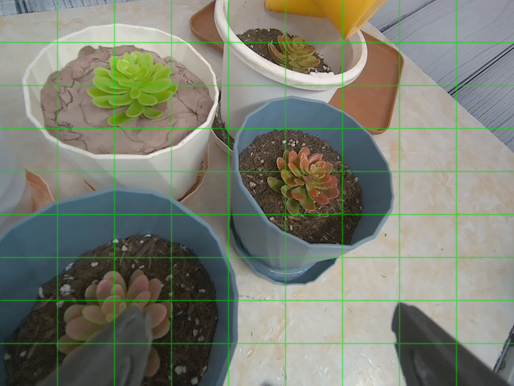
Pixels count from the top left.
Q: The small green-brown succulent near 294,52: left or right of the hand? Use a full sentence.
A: Relative to my fingers, the small green-brown succulent near 294,52 is on my right.
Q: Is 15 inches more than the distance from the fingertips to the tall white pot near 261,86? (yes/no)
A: Yes.
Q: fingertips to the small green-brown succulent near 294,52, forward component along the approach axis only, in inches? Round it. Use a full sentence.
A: Measured along the approach axis, the fingertips are short of the small green-brown succulent near 294,52 by 10 inches.
